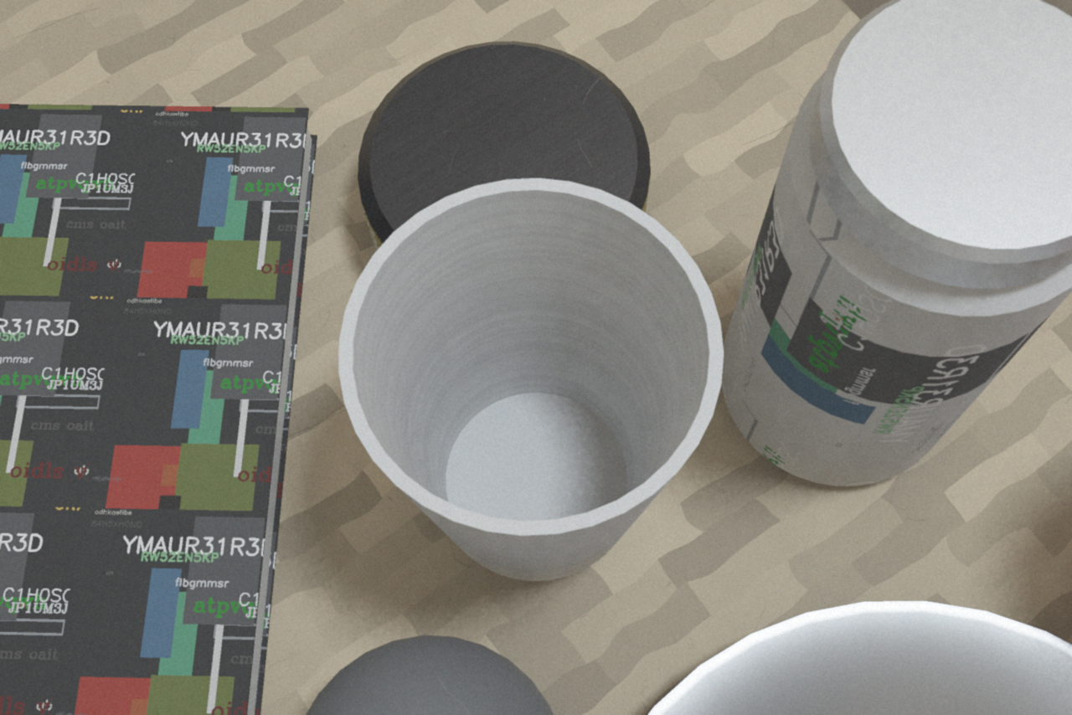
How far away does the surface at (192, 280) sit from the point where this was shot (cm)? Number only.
37.9
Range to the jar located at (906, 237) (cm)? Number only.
24.0
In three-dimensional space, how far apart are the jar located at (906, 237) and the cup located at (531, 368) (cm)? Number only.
14.6
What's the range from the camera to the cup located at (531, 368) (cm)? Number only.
36.5
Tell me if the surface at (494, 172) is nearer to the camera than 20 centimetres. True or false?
False
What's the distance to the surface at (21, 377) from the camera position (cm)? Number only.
36.9
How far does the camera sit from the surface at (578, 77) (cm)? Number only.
38.2
